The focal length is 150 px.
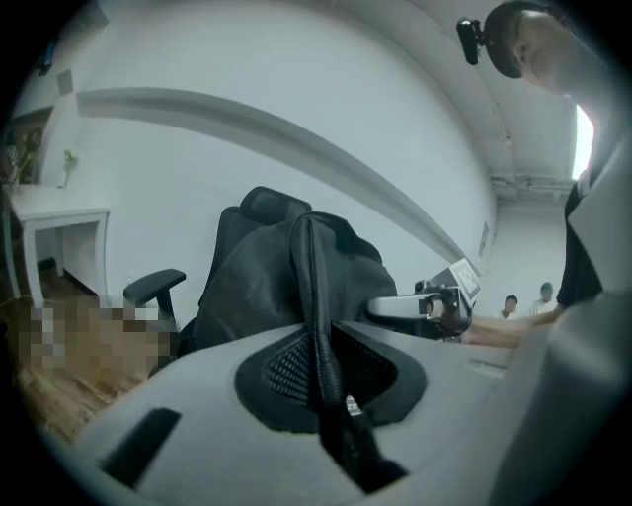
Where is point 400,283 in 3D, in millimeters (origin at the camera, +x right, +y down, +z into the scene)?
(729, 276, 1200)

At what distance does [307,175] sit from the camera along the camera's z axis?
0.813 m

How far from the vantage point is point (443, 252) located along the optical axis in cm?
139.8

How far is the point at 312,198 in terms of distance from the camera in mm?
844

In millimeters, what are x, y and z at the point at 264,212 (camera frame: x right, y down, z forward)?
(-273, -199, 724)

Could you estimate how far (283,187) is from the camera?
78.5 cm

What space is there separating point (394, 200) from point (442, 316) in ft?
3.396

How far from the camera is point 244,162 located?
694 mm

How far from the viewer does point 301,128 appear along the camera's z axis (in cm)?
61.6

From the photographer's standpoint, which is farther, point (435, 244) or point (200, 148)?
point (435, 244)

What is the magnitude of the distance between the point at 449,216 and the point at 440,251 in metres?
0.482

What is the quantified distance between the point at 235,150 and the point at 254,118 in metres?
0.206

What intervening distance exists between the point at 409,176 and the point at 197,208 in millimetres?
1272

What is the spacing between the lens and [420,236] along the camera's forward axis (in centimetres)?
120.5

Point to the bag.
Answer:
[247, 287]

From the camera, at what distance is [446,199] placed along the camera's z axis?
98.8cm

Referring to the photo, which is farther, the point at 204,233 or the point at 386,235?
the point at 386,235

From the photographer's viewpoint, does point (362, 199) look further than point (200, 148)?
Yes
